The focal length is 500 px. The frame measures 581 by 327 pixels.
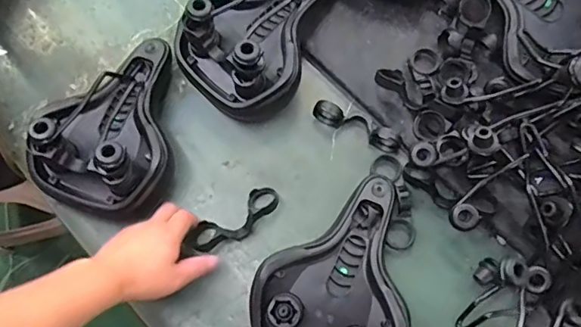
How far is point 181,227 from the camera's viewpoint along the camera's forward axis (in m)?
0.60

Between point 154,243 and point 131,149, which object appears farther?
point 131,149

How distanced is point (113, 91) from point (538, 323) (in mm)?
603

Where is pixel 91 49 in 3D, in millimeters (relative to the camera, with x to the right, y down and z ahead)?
(-300, -172, 756)

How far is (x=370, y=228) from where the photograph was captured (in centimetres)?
62.9

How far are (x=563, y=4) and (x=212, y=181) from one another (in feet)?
1.67

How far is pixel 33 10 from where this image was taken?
0.78 m

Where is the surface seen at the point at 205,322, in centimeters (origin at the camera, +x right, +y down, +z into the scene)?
(-11.1, 20.7, 65.5)

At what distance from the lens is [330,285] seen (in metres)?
0.60

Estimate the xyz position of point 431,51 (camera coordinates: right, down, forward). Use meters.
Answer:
(0.198, -0.157, 0.705)

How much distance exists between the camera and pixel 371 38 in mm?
714

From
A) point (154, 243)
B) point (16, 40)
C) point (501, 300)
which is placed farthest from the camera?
point (16, 40)

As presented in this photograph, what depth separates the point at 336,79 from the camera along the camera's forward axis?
70.9 centimetres

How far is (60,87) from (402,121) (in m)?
0.49

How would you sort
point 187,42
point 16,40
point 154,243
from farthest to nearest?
point 16,40, point 187,42, point 154,243

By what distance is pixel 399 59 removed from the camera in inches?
27.97

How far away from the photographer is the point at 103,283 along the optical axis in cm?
49.5

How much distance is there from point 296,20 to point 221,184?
24.6 cm

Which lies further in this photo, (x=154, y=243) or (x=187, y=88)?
(x=187, y=88)

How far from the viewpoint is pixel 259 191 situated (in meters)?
0.68

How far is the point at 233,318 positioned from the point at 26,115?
41.9 cm

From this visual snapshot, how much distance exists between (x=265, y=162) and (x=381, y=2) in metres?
0.28

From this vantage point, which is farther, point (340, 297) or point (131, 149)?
point (131, 149)
